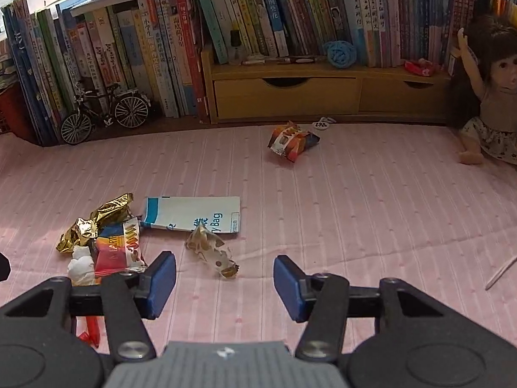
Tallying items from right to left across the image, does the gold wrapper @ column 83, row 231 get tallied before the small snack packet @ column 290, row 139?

No

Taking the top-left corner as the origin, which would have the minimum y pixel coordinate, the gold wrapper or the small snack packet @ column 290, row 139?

The small snack packet

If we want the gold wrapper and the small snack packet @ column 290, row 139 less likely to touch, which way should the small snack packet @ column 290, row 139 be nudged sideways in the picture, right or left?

Right

